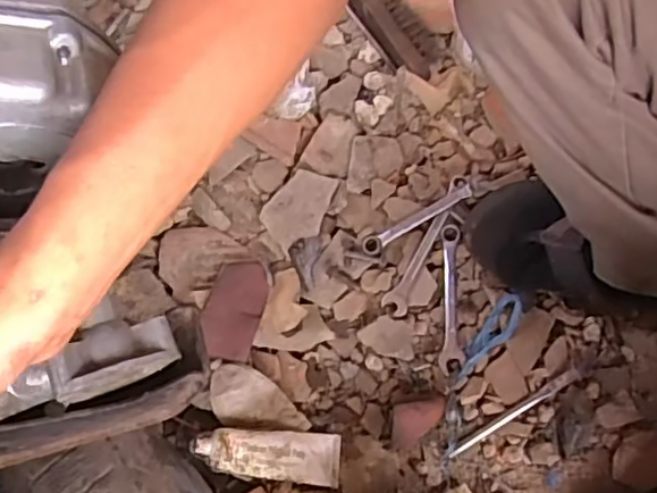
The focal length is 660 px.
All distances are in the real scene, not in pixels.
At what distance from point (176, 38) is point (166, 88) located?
22mm

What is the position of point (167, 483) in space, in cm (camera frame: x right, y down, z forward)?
(-11.9, 17.5, 49.6)

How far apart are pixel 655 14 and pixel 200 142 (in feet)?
0.69

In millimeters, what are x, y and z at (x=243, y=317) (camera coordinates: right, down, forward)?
(-79, 66, 623)

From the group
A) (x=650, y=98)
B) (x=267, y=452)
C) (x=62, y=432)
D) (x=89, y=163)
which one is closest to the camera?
(x=89, y=163)

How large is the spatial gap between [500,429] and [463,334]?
0.09 metres

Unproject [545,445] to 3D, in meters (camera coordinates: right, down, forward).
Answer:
(0.195, 0.179, 0.590)

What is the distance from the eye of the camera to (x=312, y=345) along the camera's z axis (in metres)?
0.64

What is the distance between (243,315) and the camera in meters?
0.62

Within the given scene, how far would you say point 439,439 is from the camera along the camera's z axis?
609 mm

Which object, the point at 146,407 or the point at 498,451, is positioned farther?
the point at 498,451

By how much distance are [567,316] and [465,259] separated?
11.2 centimetres

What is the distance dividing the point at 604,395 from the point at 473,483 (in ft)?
0.47

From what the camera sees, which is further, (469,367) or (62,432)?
(469,367)

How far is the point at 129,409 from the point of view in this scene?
439mm

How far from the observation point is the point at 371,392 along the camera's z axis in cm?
62.3

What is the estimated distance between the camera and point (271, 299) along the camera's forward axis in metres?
0.65

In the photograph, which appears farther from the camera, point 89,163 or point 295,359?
point 295,359

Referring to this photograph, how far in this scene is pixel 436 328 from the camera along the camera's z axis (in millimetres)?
642

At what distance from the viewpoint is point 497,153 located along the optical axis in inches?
27.29

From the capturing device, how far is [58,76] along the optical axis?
1.104ft

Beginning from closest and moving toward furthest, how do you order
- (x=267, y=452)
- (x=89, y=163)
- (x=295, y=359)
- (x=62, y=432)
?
(x=89, y=163)
(x=62, y=432)
(x=267, y=452)
(x=295, y=359)

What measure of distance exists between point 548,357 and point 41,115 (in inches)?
18.89
